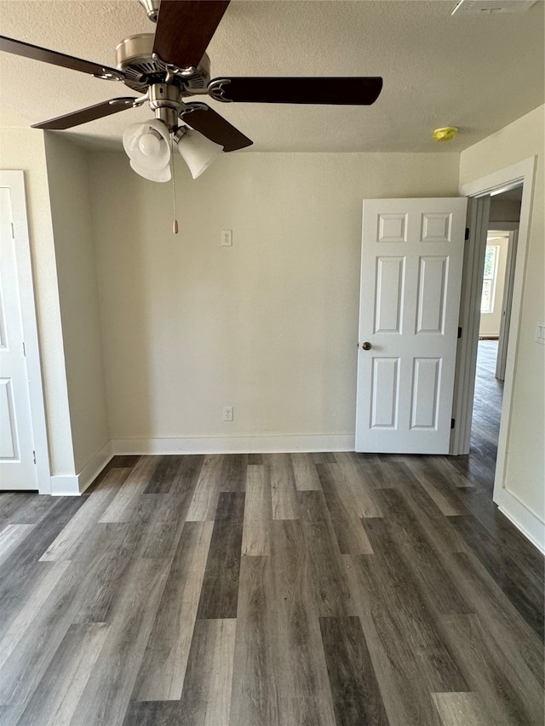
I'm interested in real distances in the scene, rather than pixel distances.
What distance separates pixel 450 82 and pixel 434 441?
245cm

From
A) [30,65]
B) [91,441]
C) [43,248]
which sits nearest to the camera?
[30,65]

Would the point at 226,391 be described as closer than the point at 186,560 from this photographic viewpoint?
No

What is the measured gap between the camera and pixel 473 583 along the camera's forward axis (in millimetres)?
1926

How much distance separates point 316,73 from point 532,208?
1428 mm

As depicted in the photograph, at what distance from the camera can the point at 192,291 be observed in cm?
316

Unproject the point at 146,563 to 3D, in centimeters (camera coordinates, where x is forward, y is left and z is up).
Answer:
(207, 66, -106)

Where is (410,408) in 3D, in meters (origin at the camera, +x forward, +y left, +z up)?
(3.20, -1.13, -0.37)

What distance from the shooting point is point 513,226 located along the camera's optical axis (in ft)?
13.7

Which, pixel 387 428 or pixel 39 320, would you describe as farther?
pixel 387 428

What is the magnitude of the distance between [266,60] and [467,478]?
114 inches

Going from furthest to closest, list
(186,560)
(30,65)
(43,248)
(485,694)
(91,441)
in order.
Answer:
(91,441)
(43,248)
(186,560)
(30,65)
(485,694)

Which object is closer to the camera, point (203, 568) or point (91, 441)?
point (203, 568)

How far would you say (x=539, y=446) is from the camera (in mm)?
2209

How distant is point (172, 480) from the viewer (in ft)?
9.70

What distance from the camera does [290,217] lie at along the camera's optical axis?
3066mm

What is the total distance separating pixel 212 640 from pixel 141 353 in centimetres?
219

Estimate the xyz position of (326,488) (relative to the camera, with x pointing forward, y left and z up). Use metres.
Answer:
(2.82, -0.39, -0.90)

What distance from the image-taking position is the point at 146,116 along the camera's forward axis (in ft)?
7.20

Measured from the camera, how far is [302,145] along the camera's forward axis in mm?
2773

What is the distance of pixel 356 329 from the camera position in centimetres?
325

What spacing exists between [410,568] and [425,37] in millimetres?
2365

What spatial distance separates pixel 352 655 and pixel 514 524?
1408mm
